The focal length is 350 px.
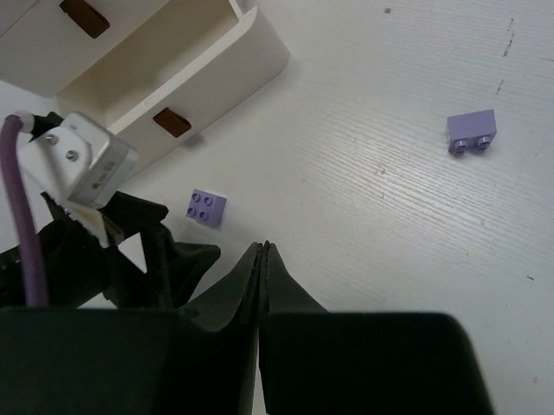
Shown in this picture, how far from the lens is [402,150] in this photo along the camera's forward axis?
307 millimetres

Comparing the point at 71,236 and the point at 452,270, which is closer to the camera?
the point at 71,236

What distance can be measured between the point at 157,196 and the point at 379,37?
0.297 metres

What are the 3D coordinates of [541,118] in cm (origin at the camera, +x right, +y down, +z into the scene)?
(20.9, -7.1, 26.9)

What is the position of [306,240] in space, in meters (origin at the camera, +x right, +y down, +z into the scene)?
(0.029, 0.032, 0.331)

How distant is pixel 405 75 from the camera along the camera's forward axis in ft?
1.033

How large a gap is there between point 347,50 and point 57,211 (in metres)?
0.291

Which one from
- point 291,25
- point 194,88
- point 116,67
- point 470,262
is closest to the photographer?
point 470,262

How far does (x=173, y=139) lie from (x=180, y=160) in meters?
0.026

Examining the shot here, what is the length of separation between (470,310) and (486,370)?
0.151ft

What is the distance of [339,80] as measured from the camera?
34.0 cm

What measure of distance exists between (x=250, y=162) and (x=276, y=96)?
7.6 cm

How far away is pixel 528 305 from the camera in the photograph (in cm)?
25.5

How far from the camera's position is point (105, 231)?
217mm

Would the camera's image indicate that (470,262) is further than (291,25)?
No

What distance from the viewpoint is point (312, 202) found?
0.334 meters

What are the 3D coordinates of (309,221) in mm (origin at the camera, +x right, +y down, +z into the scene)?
(31, 14, 333)

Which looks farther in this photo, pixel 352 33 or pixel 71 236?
pixel 352 33

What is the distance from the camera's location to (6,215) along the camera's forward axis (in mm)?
531

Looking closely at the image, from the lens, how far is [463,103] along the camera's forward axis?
0.292 metres

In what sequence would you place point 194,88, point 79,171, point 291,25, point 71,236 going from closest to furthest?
point 79,171, point 71,236, point 194,88, point 291,25

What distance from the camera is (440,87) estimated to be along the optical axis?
301mm

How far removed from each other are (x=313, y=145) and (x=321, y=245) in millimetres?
99
